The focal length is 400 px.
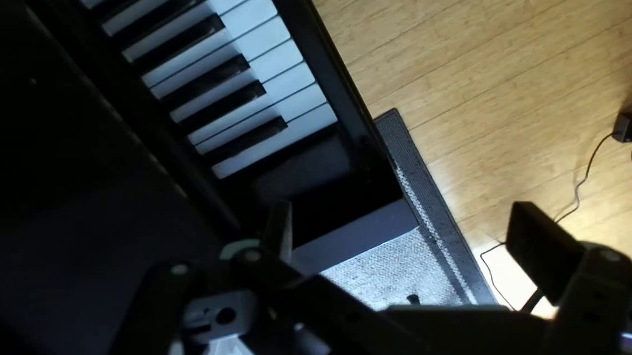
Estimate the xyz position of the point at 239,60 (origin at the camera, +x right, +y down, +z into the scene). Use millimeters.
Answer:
(-72, -111, 381)

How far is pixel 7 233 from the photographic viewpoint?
34.0 cm

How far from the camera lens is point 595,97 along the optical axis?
1226 millimetres

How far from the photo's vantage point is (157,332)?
86mm

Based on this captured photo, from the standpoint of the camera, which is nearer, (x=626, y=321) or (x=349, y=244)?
(x=626, y=321)

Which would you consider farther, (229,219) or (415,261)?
(415,261)

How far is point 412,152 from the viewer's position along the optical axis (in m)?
1.300

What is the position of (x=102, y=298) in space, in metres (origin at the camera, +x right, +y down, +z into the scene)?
(-0.204, 0.116, 0.392)

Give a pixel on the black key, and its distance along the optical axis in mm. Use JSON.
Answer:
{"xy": [247, 140], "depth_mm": 420}

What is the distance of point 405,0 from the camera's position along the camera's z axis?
1.087m

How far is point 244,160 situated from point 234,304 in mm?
331

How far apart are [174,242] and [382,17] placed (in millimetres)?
935

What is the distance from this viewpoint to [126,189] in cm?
35.6

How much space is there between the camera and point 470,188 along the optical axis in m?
1.376

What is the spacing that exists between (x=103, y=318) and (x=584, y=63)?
4.423 ft

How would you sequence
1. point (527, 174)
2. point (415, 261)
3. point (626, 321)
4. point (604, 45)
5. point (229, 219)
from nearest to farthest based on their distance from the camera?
point (626, 321)
point (229, 219)
point (604, 45)
point (527, 174)
point (415, 261)

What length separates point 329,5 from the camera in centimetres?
109.4

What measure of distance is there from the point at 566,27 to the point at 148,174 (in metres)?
1.222
